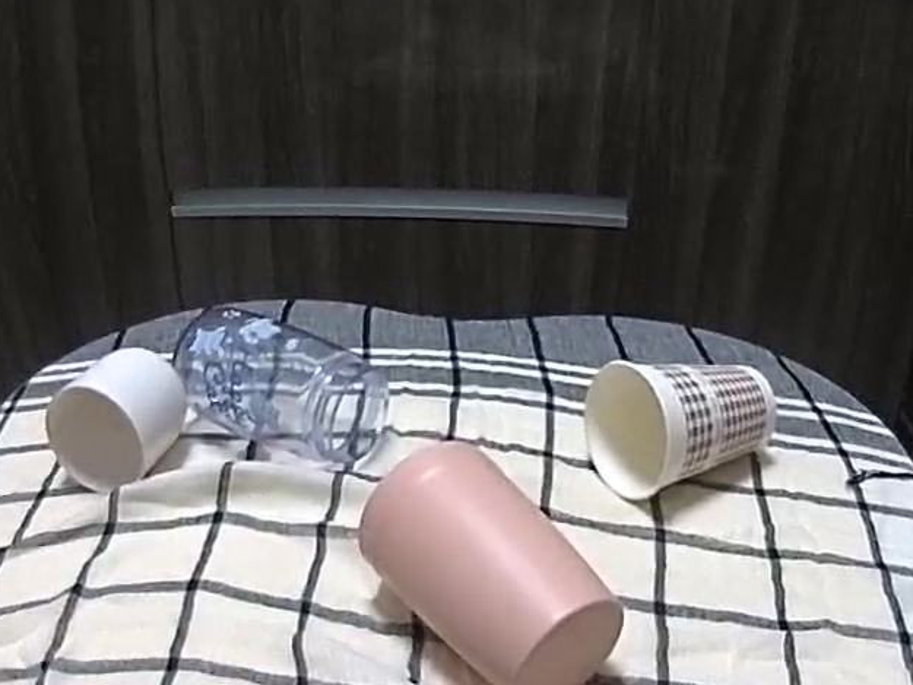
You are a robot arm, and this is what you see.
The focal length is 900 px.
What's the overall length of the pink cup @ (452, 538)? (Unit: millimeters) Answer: ~120 mm
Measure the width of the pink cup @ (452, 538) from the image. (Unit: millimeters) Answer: ~66 mm
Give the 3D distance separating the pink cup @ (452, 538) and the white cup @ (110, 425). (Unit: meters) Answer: ~0.214 m
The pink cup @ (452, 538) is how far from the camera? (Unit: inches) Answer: ~14.4 in
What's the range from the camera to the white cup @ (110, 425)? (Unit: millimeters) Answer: ~442 mm
